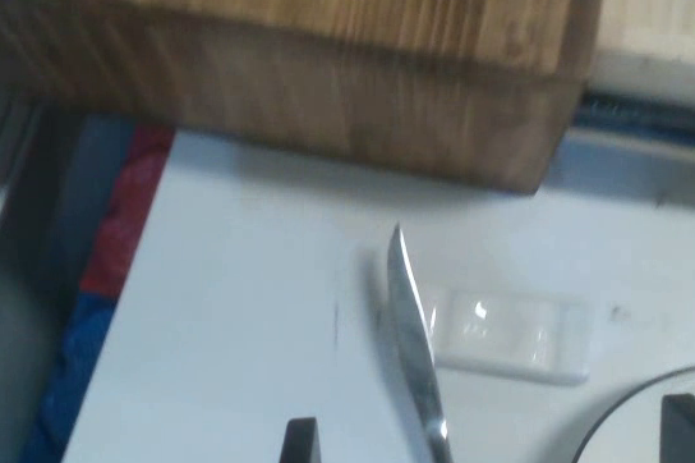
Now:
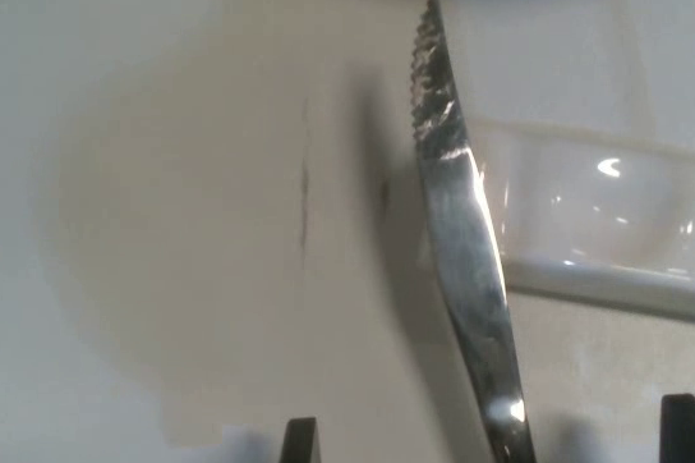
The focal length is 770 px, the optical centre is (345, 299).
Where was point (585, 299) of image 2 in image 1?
[483, 372]
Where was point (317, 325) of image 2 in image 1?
[342, 387]
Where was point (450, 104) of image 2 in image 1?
[404, 277]
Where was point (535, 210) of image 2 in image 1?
[453, 327]
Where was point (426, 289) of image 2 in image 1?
[398, 367]
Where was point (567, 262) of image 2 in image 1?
[470, 354]
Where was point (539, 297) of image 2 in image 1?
[458, 371]
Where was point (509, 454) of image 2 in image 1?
[438, 453]
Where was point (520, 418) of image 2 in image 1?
[443, 435]
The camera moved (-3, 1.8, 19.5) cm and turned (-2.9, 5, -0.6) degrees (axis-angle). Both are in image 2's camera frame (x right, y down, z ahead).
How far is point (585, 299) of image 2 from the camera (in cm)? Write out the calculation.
Same point in image 1: (483, 372)
Lens distortion: small
With the camera's turn undone = (483, 372) rotated by (2.9, -5, 0.6) degrees = (414, 333)
Shift in x = 414 − 585 = -171 px
Pixels from centre = 414 − 345 = 69 px
Depth = (focal length × move right − pixels from centre × move ahead) / shift = (770 × (-3) − 69 × 19.5) / (-171) = (-2310 − 1345.5) / (-171) = -3655.5 / (-171) = 21.4 cm
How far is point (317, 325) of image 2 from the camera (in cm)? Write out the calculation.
Same point in image 1: (342, 387)
Lens distortion: small
With the camera's turn undone = (342, 387) rotated by (2.9, -5, 0.6) degrees = (274, 348)
Shift in x = 274 − 317 = -43 px
Pixels from centre = 274 − 345 = -71 px
Depth = (focal length × move right − pixels from centre × move ahead) / shift = (770 × (-3) − (-71) × 19.5) / (-43) = (-2310 − (-1384.5)) / (-43) = -925.5 / (-43) = 21.5 cm
